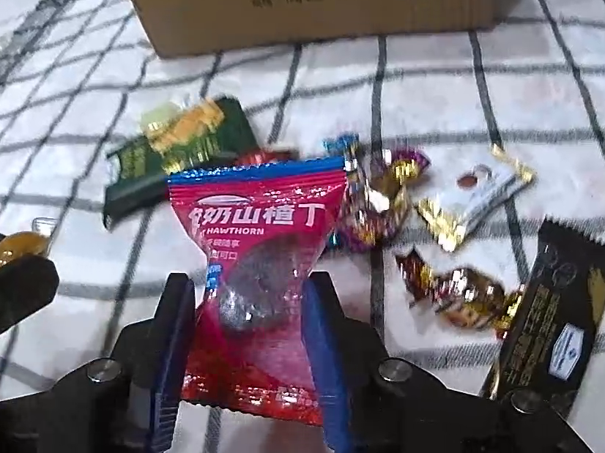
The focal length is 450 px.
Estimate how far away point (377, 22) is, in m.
0.267
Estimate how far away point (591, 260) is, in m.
0.133
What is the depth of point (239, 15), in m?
0.284
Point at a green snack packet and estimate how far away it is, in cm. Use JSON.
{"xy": [210, 133], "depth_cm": 23.2}
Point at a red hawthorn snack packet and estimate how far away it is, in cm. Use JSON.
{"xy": [263, 222], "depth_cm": 13.1}
